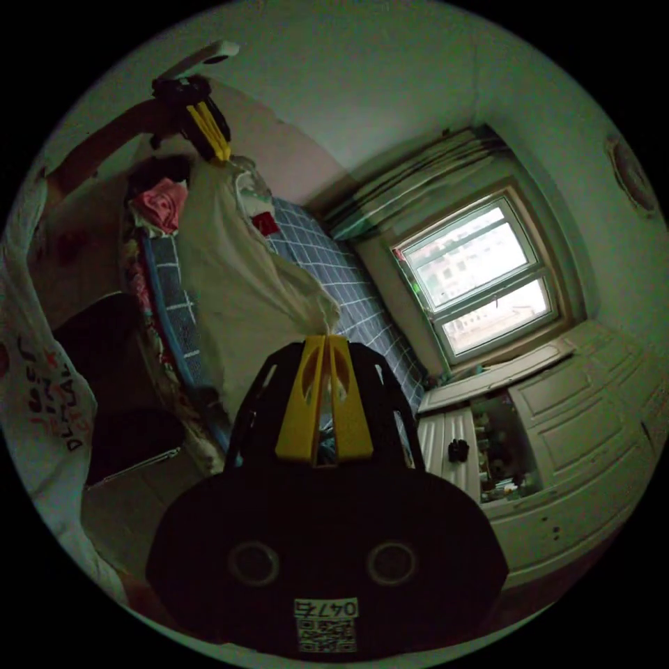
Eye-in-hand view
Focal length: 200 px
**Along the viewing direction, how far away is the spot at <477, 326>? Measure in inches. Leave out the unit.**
73.9

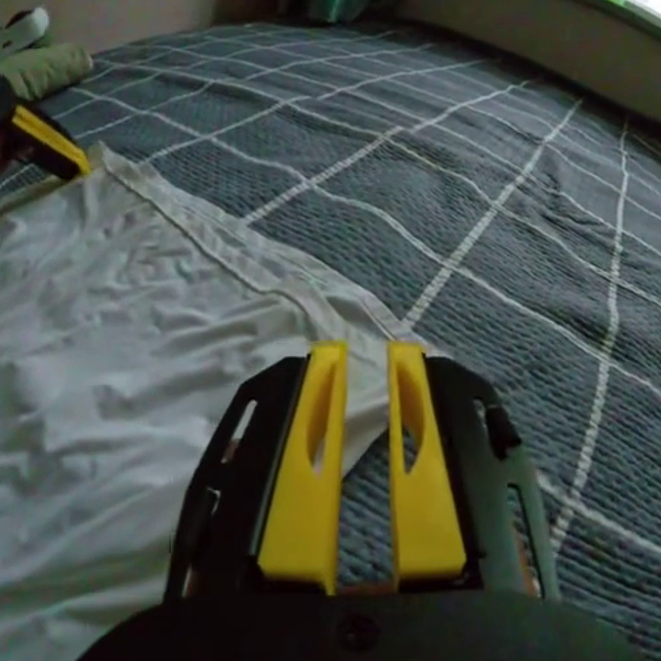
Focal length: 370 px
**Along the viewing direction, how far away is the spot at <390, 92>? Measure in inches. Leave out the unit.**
24.2

